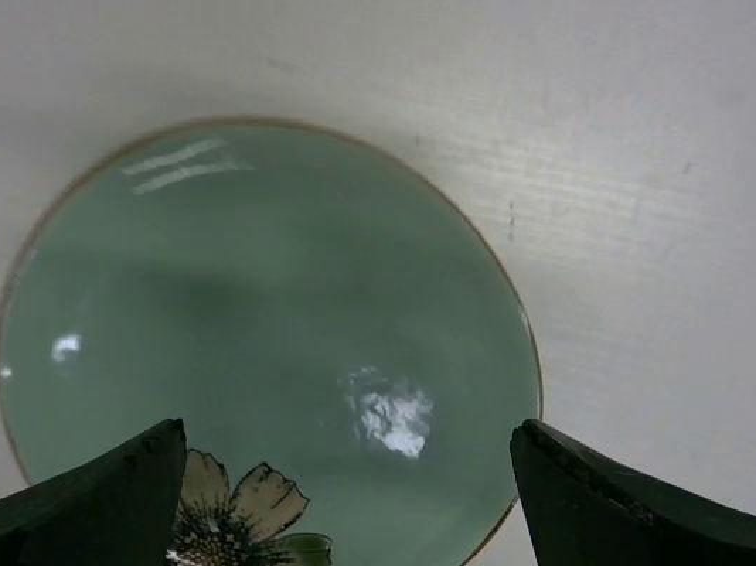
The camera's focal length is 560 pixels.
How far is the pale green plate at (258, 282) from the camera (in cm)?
20.8
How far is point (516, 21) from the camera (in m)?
0.18
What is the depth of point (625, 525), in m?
0.09
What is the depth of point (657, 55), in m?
0.18
